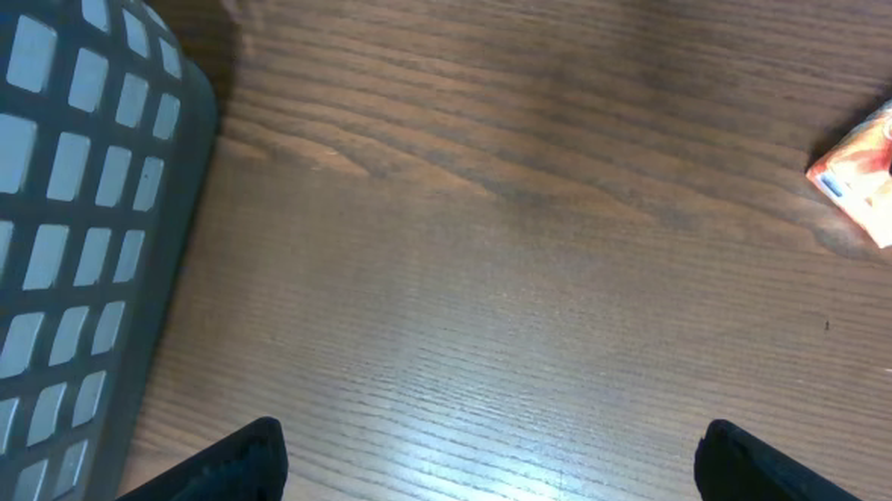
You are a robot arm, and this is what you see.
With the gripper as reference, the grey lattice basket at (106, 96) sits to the left.
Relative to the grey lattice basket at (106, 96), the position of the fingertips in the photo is lower.
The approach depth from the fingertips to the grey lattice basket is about 13.9 centimeters.
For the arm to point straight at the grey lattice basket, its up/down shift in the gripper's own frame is 5.0 centimeters up.
